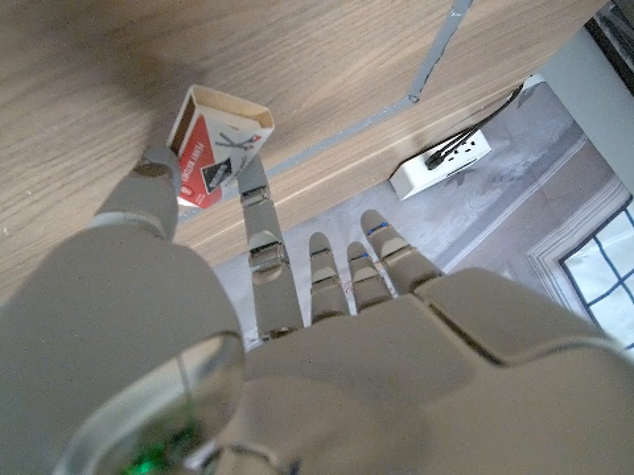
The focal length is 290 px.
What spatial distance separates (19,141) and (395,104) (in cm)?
27.9

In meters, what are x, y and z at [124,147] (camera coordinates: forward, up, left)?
(0.155, 0.047, 0.109)

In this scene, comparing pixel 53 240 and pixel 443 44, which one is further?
pixel 443 44

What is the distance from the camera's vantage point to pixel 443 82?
0.303 m

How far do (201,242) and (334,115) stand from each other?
0.732 feet

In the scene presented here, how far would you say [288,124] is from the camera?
0.735 feet

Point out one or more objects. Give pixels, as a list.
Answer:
- match box (217, 140)

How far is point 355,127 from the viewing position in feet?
0.960

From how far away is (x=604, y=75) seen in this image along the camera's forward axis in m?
1.437

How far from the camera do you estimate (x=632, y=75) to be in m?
1.397

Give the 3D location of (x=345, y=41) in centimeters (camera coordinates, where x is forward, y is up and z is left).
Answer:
(17.7, 10.5, -1.5)

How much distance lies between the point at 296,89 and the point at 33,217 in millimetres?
182

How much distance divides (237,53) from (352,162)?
26.0cm

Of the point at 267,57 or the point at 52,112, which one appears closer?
the point at 52,112

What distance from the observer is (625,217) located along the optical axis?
566 mm

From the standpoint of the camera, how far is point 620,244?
22.08 inches

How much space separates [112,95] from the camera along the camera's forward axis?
0.125 m
